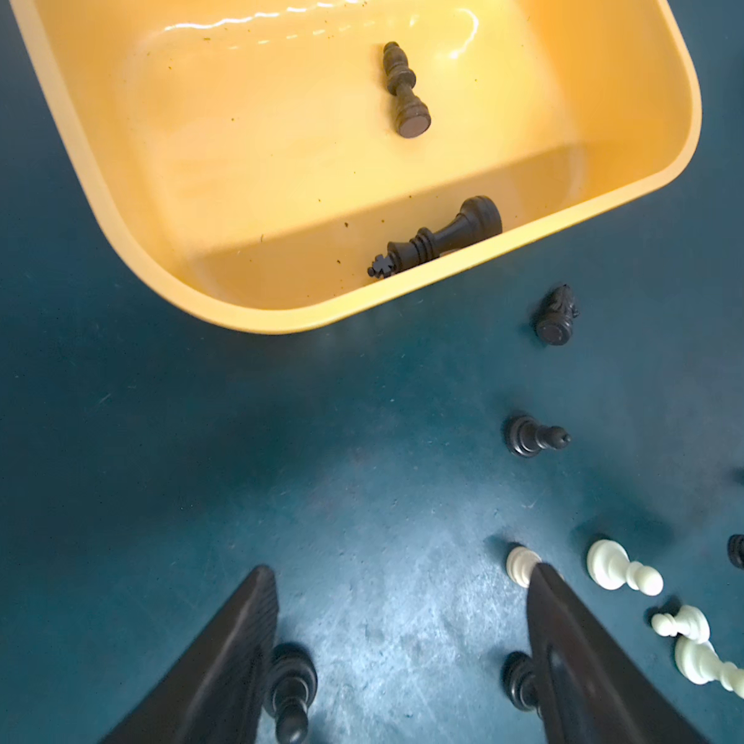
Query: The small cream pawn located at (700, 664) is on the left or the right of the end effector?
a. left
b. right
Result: b
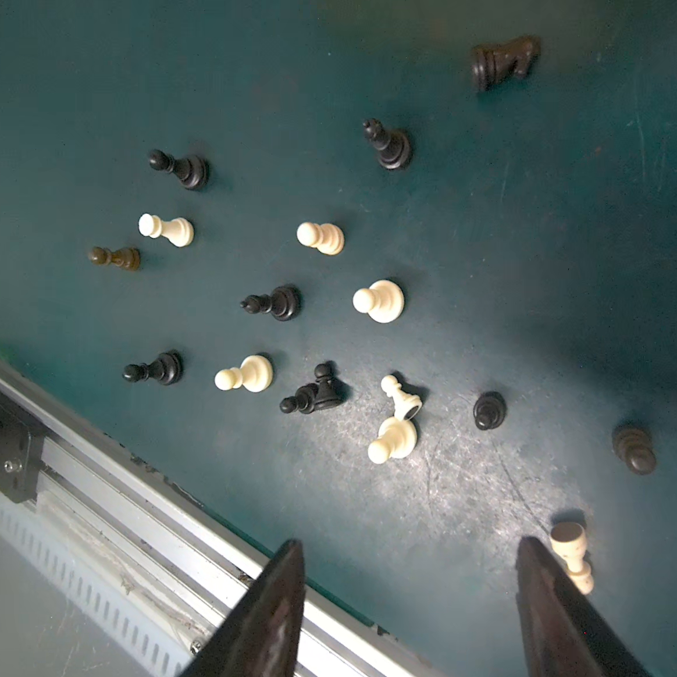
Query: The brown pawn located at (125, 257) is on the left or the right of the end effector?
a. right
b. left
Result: b
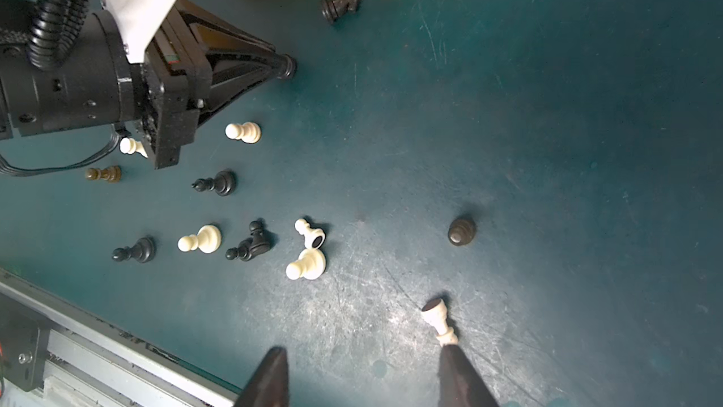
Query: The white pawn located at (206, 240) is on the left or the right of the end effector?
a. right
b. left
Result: b
